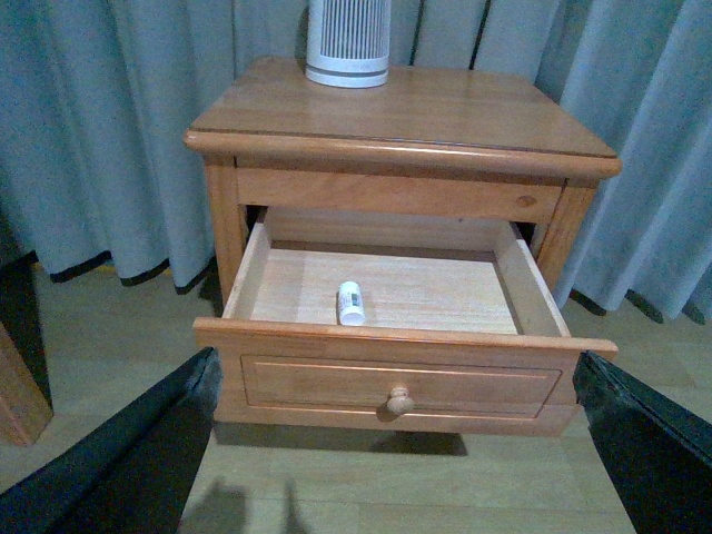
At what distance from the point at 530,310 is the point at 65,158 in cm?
87.9

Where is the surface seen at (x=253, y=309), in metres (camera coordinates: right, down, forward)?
(-0.123, 0.044, 0.534)

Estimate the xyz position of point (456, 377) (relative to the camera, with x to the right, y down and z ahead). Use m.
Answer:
(0.093, 0.096, 0.409)

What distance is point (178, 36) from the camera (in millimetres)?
705

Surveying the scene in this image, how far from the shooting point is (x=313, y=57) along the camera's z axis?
2.096 ft

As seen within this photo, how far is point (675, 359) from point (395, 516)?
2.308 feet

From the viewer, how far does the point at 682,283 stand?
3.157 ft

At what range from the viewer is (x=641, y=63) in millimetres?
723

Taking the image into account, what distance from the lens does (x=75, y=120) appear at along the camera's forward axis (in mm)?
785

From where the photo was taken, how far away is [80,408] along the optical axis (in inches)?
29.10

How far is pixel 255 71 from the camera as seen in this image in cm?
67.1

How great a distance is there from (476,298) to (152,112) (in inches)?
23.85

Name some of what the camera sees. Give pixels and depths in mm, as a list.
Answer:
- bottle (349, 302): 521 mm

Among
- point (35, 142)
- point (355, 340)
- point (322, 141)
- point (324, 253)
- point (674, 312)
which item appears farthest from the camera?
point (674, 312)

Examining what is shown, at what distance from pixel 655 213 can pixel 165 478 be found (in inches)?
39.40

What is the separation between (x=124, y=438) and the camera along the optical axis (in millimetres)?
70

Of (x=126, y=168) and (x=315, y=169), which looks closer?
(x=315, y=169)

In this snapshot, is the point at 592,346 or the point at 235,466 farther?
the point at 235,466
